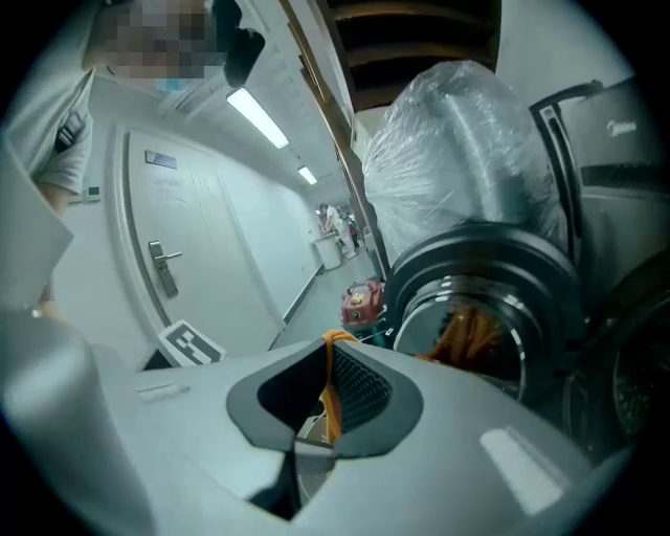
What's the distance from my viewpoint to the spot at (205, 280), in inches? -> 37.0
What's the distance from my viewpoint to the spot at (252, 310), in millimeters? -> 1310
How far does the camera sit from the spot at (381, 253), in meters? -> 1.169
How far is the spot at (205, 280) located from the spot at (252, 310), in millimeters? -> 507
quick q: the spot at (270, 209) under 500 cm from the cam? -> yes
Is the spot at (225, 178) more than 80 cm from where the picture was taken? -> yes
